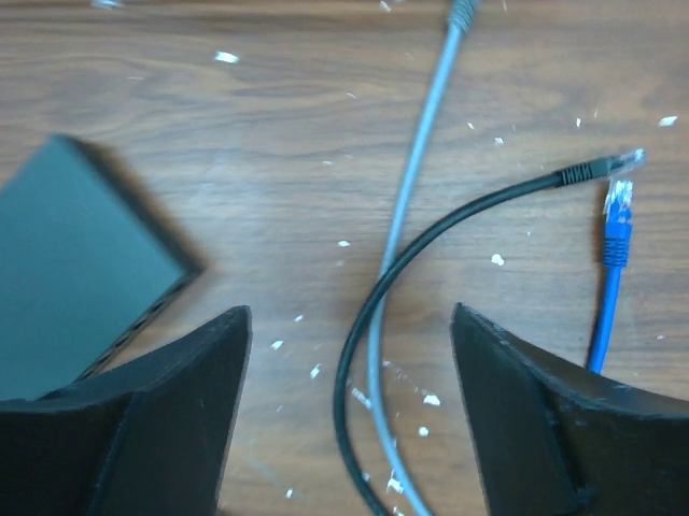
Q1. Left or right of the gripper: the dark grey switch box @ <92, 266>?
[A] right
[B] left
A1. B

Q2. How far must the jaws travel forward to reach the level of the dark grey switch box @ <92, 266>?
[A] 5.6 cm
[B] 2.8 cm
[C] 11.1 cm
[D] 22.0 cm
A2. A

